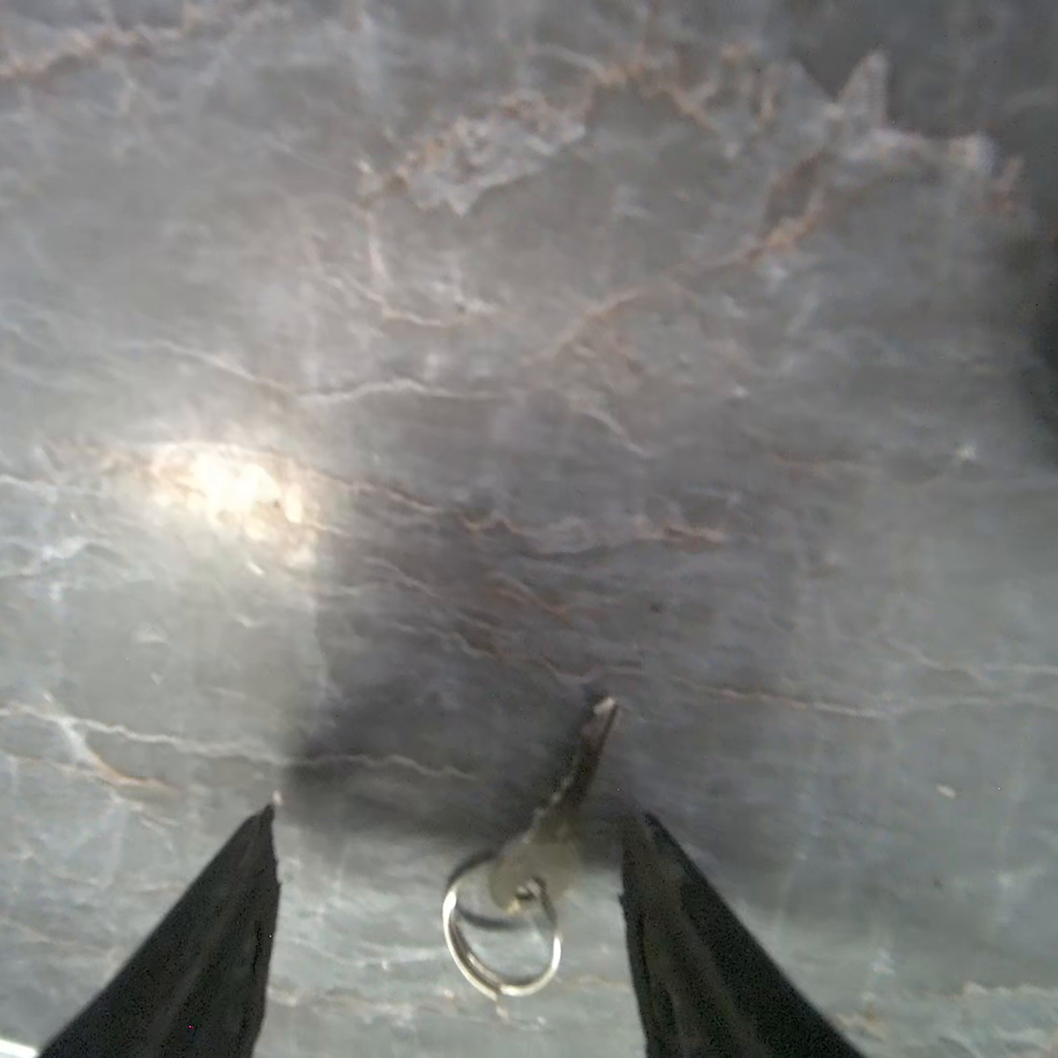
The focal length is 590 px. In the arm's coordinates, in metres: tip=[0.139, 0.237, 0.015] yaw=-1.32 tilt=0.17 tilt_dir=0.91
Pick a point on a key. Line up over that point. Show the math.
Key: at (537, 861)
Where the gripper would land: (447, 816)
Gap right in the picture: about 0.015 m
Gap up in the picture: about -0.008 m
Picture right, in the arm's axes = (cos(yaw), sin(yaw)) = (cos(-1.32), sin(-1.32)) = (0.248, -0.969)
Picture up, in the arm's axes = (-sin(yaw), cos(yaw)) = (0.969, 0.248)
Move = gap right * picture right + gap up * picture up = 0.015 * (0.248, -0.969) + (-0.008) * (0.969, 0.248) = (-0.004, -0.017) m
Goal = tip + move = (0.139, 0.237) + (-0.004, -0.017) = (0.135, 0.220) m
Distance to move = sqrt((-0.004)^2 + (-0.017)^2) = 0.017 m
Lined up to begin with (within 0.02 m)? 0.017 < 0.02, so yes
